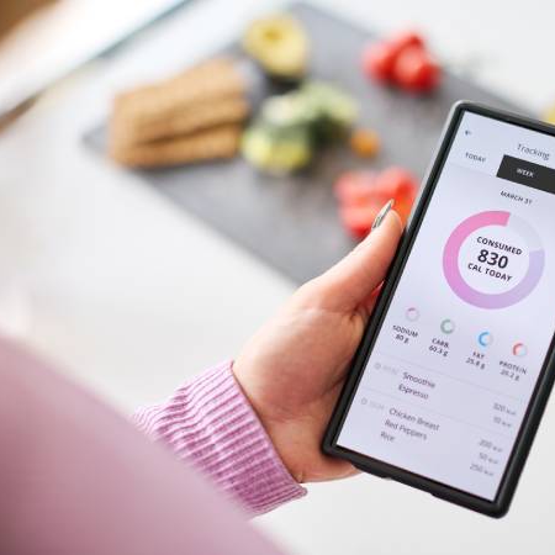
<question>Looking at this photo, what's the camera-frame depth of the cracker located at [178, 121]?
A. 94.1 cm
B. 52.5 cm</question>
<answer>A</answer>
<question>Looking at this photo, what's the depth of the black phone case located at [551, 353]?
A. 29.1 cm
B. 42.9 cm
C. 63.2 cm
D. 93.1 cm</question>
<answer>C</answer>
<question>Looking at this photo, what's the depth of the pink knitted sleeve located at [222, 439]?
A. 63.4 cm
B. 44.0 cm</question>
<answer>A</answer>
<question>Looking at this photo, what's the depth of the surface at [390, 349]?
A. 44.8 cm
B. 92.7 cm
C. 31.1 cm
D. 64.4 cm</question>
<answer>D</answer>
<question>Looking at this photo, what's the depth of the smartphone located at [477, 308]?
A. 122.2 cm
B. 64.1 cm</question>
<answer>B</answer>
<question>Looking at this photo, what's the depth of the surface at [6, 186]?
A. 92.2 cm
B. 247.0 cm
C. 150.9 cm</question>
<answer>A</answer>
